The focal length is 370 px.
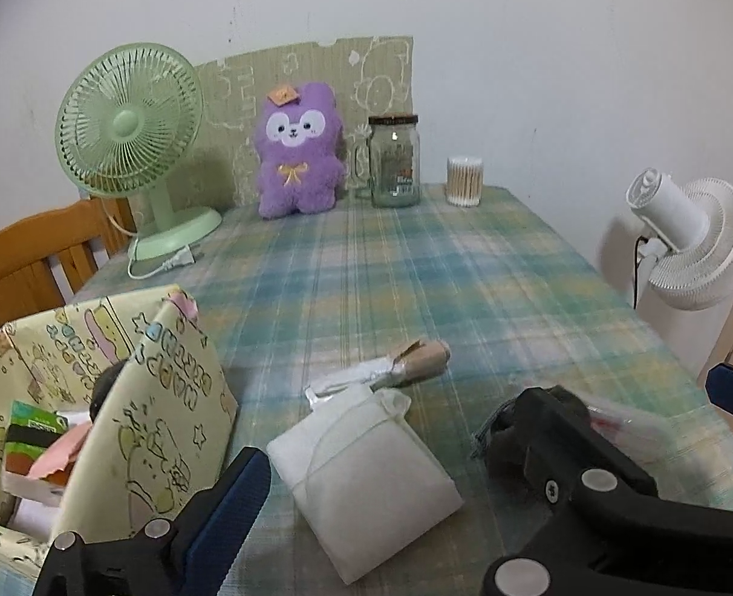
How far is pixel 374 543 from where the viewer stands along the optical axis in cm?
14.3

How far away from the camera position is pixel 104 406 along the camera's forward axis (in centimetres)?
11.1

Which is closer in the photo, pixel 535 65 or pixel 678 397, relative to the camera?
pixel 678 397

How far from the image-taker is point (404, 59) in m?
0.536

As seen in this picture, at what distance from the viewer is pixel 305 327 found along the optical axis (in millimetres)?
310

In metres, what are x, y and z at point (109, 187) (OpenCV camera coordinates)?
(-0.358, -0.164, 0.410)

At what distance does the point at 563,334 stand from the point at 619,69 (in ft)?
2.113

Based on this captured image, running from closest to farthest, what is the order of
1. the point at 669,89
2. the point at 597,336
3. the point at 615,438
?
the point at 615,438
the point at 597,336
the point at 669,89

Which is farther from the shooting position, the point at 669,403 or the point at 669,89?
the point at 669,89

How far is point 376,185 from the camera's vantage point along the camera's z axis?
54.2 centimetres

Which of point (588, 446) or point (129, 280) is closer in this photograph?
point (588, 446)

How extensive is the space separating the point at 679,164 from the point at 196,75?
96.2 cm

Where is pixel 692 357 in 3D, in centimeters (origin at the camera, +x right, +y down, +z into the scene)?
(113.6, 16.7, 92.4)

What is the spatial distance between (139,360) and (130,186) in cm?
42.1

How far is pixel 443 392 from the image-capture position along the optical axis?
0.234m

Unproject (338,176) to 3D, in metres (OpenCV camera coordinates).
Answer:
(-0.046, -0.191, 0.563)

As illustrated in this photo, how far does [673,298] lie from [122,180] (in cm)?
91.9

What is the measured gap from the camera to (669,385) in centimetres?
20.8

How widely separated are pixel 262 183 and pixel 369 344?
38.1 centimetres

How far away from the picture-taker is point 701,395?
19.3cm

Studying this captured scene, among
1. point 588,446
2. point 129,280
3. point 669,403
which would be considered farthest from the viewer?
point 129,280

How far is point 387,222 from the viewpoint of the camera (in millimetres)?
502

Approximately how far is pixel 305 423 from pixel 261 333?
0.136m
